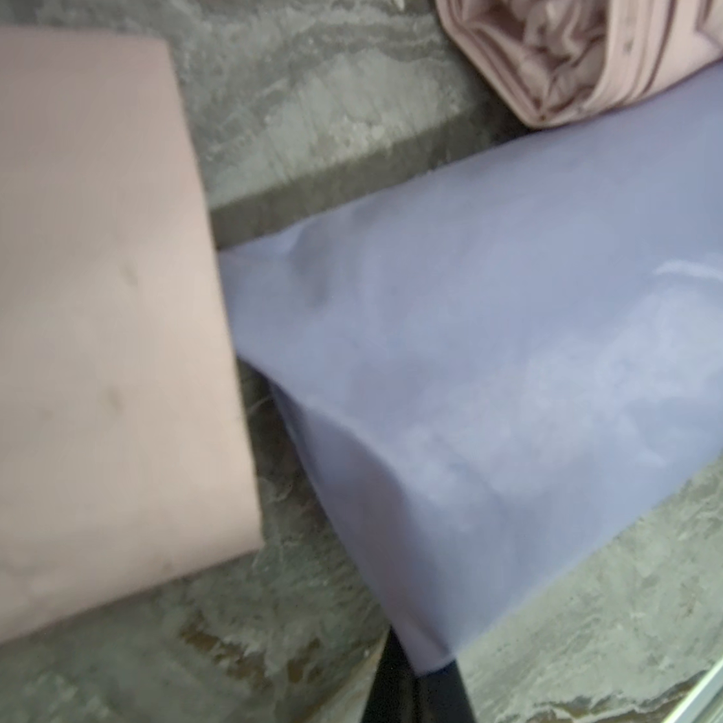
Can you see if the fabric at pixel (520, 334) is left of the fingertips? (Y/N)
N
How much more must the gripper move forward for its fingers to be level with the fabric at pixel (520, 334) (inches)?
0.2
